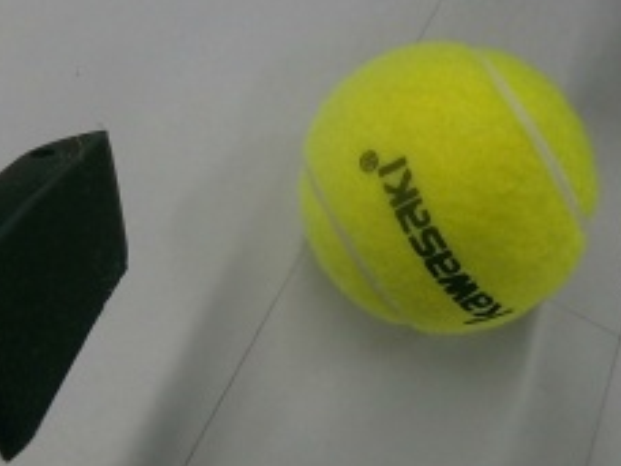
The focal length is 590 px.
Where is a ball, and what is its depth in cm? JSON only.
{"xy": [445, 205], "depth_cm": 10.8}
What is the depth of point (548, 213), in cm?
11.3
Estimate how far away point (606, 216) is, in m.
0.186
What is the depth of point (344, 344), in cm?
15.5
